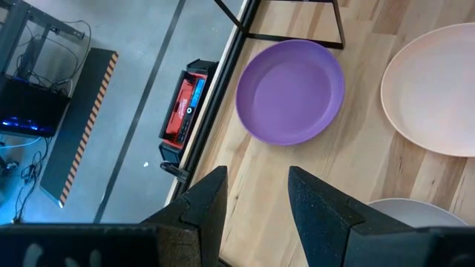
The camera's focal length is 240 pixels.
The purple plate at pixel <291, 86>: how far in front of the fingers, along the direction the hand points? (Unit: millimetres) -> 357 mm.
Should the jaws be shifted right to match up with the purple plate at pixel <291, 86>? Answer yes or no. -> Yes.
